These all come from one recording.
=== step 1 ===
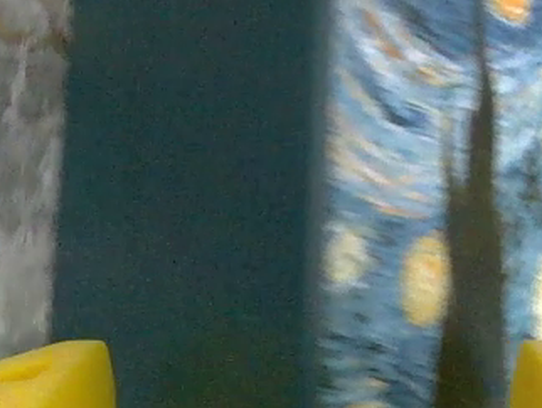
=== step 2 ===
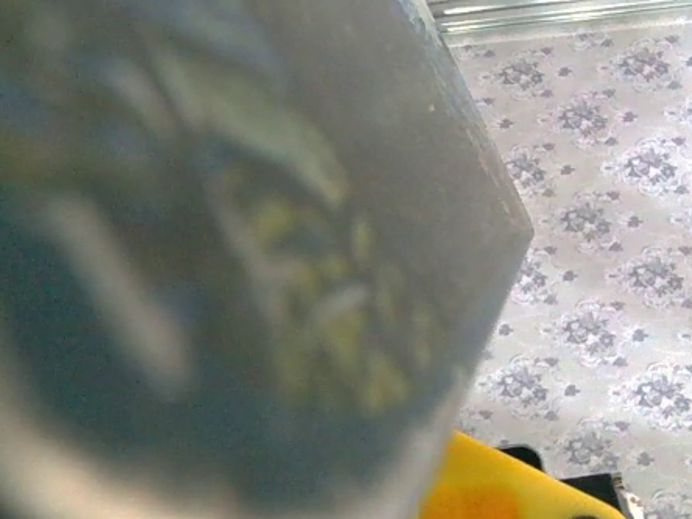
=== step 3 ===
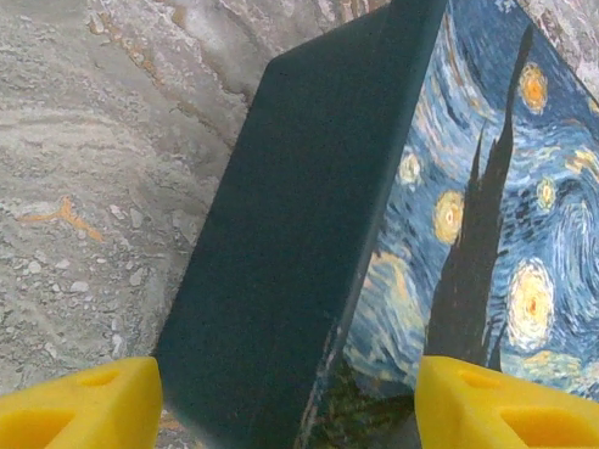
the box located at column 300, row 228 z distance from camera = 107 millimeters
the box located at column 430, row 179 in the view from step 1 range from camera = 88 millimeters
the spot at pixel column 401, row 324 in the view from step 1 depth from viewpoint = 86 millimeters
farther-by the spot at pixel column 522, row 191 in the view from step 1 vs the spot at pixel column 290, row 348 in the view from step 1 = 24 millimeters
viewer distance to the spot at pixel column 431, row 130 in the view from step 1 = 88 millimeters
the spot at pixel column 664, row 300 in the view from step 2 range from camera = 598 millimeters
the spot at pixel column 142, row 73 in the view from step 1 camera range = 107 millimeters
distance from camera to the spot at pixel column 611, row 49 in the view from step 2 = 659 millimeters
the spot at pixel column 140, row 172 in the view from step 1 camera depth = 107 millimeters
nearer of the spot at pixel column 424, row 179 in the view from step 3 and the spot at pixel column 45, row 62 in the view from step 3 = the spot at pixel column 424, row 179 in the view from step 3
